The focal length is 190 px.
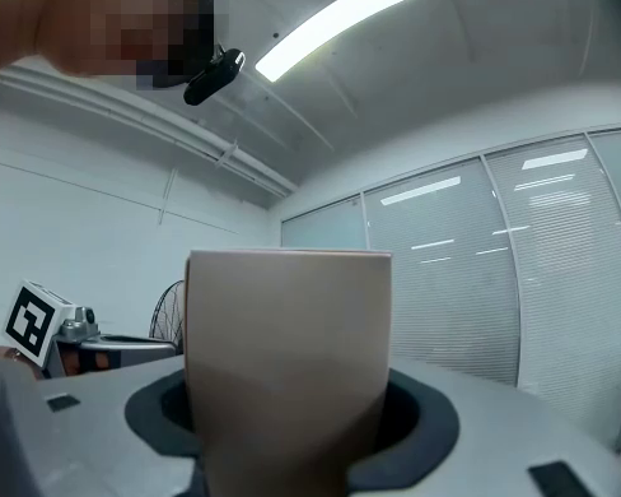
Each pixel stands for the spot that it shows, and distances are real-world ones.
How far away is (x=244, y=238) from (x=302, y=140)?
164.2cm

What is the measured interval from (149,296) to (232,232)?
115.0cm

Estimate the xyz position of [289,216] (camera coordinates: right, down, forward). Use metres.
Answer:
(-0.262, -0.413, 2.408)

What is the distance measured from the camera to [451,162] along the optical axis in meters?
1.380

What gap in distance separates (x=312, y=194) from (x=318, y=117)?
1.086 m

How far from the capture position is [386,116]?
1.851 m

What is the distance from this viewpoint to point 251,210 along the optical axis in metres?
2.475

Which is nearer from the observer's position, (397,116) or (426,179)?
(426,179)

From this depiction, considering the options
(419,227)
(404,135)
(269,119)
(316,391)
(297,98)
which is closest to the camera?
(316,391)

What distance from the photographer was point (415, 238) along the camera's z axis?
1.485m

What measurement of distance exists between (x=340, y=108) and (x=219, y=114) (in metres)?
1.556

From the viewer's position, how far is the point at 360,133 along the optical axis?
2.014m

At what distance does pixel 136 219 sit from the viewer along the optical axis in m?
1.373

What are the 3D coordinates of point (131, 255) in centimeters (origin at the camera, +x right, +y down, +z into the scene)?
(-157.8, 6.0, 129.0)

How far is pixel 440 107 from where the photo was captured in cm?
149.1

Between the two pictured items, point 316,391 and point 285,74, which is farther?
point 285,74

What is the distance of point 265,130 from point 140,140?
1.449 metres

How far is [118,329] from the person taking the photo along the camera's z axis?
3.534 ft

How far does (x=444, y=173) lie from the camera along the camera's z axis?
1.422 meters

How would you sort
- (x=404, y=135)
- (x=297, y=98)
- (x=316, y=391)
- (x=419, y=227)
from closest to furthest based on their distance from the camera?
1. (x=316, y=391)
2. (x=419, y=227)
3. (x=404, y=135)
4. (x=297, y=98)

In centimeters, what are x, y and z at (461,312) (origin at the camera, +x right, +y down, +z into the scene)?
(107.8, 44.5, 116.9)

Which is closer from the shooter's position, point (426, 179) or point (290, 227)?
point (426, 179)

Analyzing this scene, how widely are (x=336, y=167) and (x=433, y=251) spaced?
4.472ft
